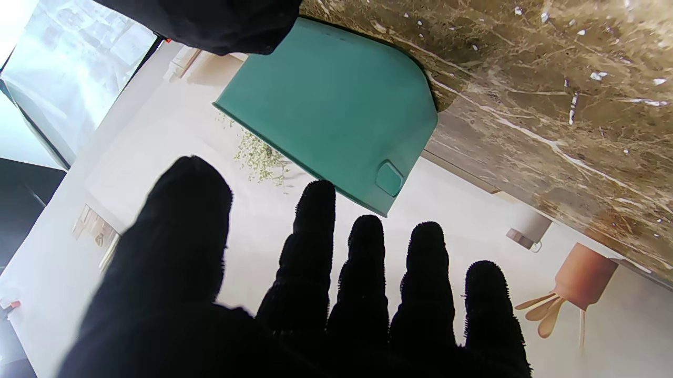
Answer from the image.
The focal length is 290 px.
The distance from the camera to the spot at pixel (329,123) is 27 cm.
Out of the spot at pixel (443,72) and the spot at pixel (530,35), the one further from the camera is the spot at pixel (443,72).
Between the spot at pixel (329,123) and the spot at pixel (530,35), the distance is 16 cm.
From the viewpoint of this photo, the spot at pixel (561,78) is 19 cm away.
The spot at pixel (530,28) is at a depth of 17 cm.
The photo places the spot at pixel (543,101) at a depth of 22 cm.
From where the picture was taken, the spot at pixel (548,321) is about 51 cm away.
